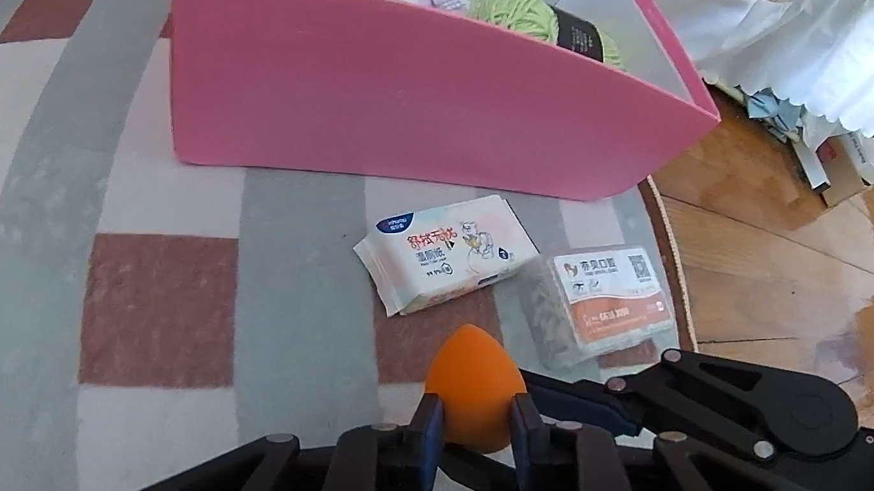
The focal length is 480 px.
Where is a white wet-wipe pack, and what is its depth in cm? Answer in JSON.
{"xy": [432, 256], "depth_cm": 22.0}
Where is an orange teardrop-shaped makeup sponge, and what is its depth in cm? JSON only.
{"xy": [475, 377], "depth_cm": 15.8}
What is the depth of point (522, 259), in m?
0.25
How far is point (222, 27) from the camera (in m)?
0.13
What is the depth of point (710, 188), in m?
0.46
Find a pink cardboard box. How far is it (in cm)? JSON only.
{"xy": [311, 75], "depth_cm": 16.8}
